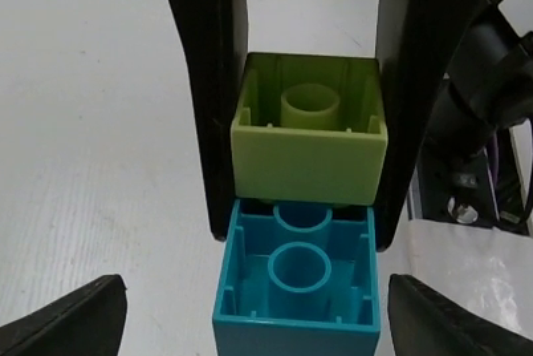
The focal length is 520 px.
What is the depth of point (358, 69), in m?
0.122
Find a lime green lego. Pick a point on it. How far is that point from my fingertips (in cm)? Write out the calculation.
Where the fingertips would meet: pixel (252, 286), depth ≈ 14.9 cm
Lime green lego: pixel (309, 128), depth ≈ 11.4 cm
Forward = object depth - fingertip depth = 11.4 - 14.9 = -3.5 cm
Right of the fingertips ≈ 1.4 cm
Down from the fingertips ≈ -3.8 cm
Total distance = sqrt(forward^2 + right^2 + down^2) = sqrt((-3.5)^2 + 1.4^2 + (-3.8)^2) = 5.4 cm
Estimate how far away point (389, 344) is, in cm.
41.5
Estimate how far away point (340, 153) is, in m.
0.108
